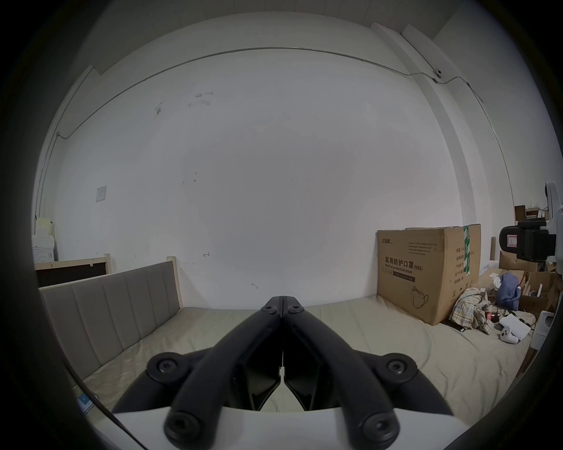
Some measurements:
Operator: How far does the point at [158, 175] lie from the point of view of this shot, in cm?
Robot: 109.7 centimetres
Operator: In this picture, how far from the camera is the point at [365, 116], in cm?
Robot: 117.6 centimetres
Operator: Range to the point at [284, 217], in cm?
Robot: 111.6 centimetres
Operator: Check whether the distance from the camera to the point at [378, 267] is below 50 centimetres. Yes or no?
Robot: No
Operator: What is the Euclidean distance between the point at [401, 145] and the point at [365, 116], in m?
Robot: 0.433 metres
